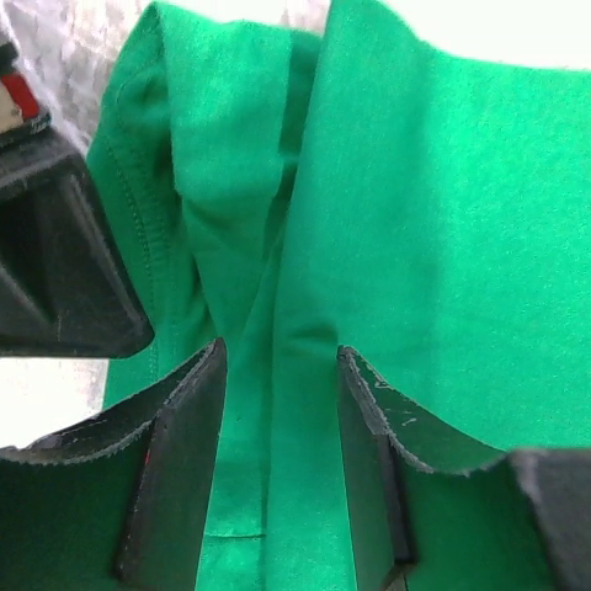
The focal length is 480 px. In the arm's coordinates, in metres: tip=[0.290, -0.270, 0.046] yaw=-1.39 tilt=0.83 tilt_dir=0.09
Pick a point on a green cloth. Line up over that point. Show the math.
Green cloth: at (472, 222)
Spot straight below the gripper: (278, 348)
Error right in the image ~ 0.065 m
Error up in the image ~ 0.044 m
Image right, in the arm's axes = (cos(yaw), sin(yaw)) = (cos(-1.39), sin(-1.39)) = (0.180, -0.984)
Image up, in the arm's axes = (-sin(yaw), cos(yaw)) = (0.984, 0.180)
Move = error right * image right + error up * image up = 0.065 * (0.180, -0.984) + 0.044 * (0.984, 0.180) = (0.055, -0.056) m
Goal = tip + move = (0.290, -0.270) + (0.055, -0.056) = (0.345, -0.326) m
Distance to move = sqrt(0.055**2 + (-0.056)**2) = 0.078 m
Lined up already (within 0.02 m)? 0.078 >= 0.02, so no
